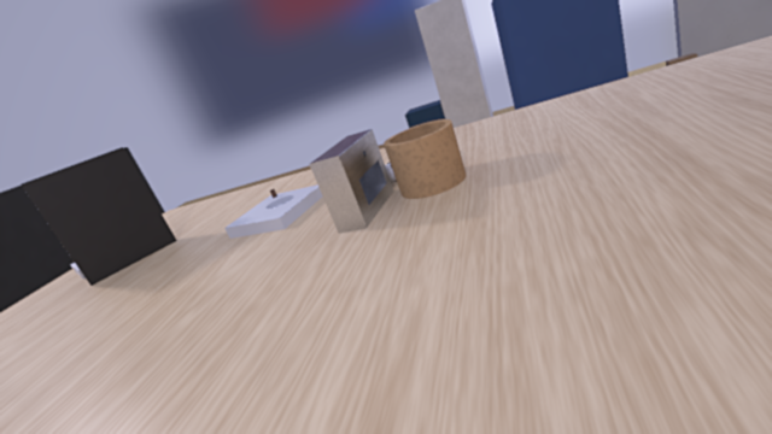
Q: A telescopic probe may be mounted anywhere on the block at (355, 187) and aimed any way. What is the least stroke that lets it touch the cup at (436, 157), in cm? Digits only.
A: 0.9
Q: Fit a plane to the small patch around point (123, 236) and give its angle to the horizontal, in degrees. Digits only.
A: 90
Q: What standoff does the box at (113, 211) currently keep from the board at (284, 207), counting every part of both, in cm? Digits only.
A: 10.4
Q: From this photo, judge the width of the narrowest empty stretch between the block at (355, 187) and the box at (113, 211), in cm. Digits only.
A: 24.7
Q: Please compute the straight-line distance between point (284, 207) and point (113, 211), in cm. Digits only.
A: 18.9
